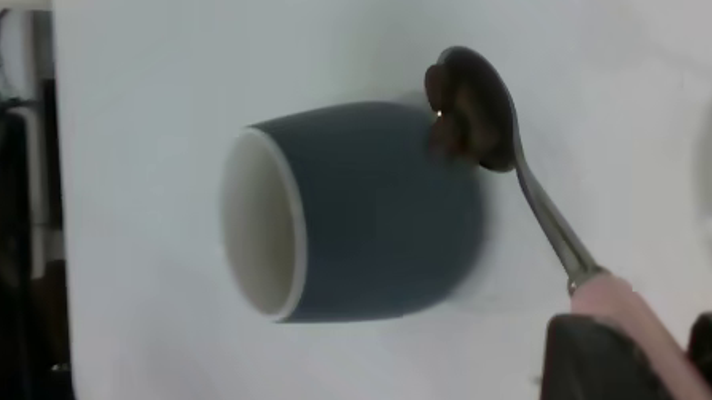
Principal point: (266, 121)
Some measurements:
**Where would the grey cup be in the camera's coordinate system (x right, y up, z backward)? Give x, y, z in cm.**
[3.1, -3.8, -36.2]

